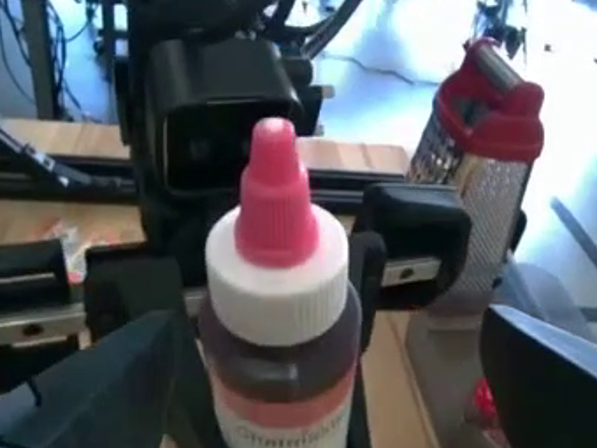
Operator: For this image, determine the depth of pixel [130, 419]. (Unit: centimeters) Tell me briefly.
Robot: Close to 8.0 cm.
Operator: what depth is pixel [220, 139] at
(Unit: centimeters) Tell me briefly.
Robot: Depth: 18.7 cm.
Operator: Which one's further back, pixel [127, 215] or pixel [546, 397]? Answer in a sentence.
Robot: It's pixel [127, 215].
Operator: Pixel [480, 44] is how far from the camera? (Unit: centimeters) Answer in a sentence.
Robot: The camera is 54.2 cm from pixel [480, 44].
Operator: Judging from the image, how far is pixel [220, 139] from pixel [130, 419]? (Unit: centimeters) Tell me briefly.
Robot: Best guess: 12.0 cm.
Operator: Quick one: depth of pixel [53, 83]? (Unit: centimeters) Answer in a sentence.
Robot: I'd estimate 168.1 cm.
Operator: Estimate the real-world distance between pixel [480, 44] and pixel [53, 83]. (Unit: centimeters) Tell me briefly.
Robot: Roughly 147.0 cm in a straight line.
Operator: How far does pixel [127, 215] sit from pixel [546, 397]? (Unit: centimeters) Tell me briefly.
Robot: About 61.4 cm.
